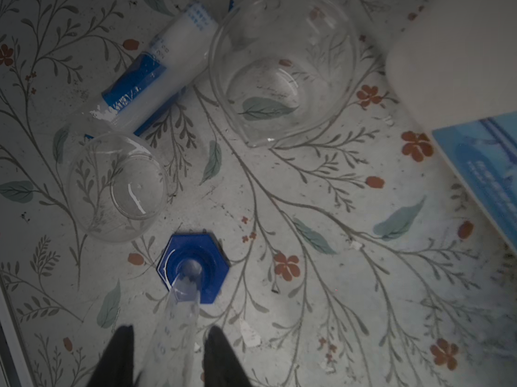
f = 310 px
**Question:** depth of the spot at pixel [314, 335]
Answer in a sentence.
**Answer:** I'd estimate 201 millimetres.

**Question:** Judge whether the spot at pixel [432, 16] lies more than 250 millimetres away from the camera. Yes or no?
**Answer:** No.

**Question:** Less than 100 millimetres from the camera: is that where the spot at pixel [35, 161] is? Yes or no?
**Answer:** No.

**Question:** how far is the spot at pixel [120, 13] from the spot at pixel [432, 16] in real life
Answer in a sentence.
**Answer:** My estimate is 170 millimetres.

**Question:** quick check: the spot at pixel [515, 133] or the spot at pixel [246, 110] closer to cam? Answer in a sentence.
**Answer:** The closer one is the spot at pixel [515, 133].

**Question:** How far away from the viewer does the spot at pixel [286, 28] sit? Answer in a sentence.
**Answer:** That's 197 millimetres.

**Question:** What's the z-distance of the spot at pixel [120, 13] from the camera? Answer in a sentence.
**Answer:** That's 187 millimetres.

